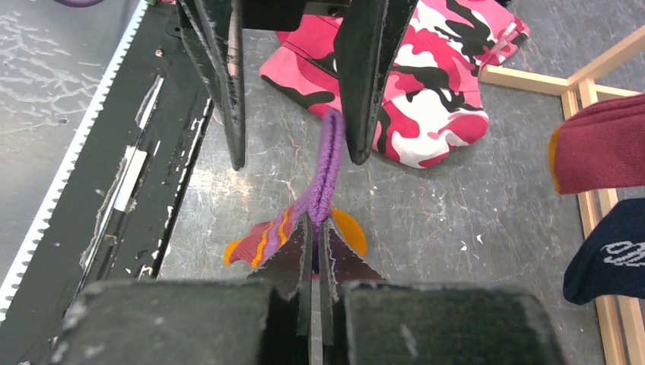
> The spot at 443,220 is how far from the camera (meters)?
0.399
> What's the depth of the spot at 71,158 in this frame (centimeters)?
35.5
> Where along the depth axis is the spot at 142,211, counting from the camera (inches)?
13.8
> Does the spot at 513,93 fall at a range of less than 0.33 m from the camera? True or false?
false
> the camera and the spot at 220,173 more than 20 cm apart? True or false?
true
